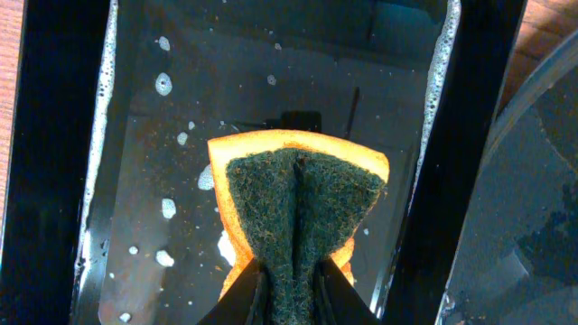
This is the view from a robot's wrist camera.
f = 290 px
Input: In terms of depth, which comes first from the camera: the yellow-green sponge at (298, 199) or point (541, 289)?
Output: the yellow-green sponge at (298, 199)
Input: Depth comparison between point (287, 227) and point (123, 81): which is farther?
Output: point (123, 81)
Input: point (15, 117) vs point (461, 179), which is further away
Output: point (461, 179)
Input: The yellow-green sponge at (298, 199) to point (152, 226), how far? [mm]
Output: around 106 millimeters
